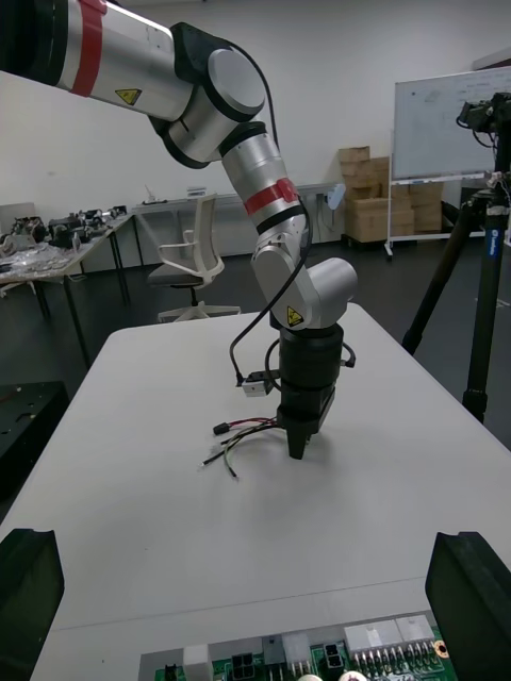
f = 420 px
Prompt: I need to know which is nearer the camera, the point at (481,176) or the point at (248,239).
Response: the point at (481,176)

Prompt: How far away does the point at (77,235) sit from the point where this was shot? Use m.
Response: 2.77 meters

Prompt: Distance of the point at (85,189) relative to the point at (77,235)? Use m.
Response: 2.12 meters

